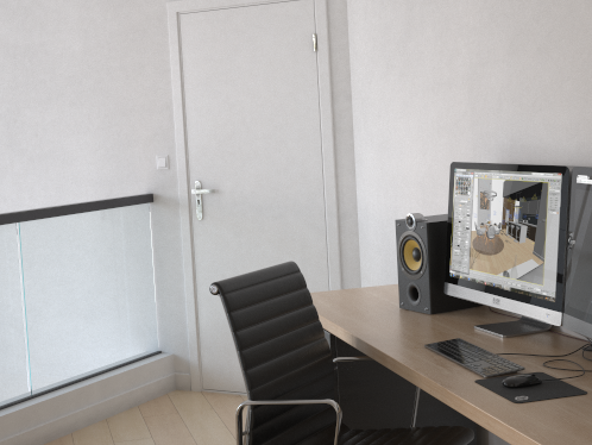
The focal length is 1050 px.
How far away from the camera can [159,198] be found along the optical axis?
19.2ft

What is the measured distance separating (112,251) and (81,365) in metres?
0.62

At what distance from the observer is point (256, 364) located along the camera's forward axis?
3.12 m

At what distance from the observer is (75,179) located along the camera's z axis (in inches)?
242

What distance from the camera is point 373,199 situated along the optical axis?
16.4 ft

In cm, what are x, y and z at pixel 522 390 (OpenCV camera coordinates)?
(57, 42, 264)

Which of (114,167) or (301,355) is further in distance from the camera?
(114,167)

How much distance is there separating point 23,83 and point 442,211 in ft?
10.3

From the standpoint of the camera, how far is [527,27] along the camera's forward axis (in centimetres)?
337

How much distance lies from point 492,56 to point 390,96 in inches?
41.7

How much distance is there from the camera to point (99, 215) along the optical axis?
552cm

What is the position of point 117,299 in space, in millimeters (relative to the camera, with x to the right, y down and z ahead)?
(-952, 407, 5648)

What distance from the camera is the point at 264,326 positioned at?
10.5ft

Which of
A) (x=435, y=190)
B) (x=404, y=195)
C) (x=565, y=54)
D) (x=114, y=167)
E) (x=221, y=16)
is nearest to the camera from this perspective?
(x=565, y=54)

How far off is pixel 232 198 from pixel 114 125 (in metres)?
0.87

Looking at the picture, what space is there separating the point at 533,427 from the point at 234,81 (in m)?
3.51

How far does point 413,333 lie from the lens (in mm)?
3409

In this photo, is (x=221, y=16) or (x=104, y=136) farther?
(x=104, y=136)

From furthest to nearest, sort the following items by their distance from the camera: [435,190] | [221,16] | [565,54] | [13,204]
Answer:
[13,204] > [221,16] > [435,190] > [565,54]

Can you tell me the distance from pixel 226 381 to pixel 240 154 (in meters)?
1.24

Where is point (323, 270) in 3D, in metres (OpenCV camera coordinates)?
(0.14, 0.24, 5.38)

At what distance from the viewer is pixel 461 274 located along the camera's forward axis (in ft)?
11.7

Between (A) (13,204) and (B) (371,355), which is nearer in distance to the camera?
(B) (371,355)
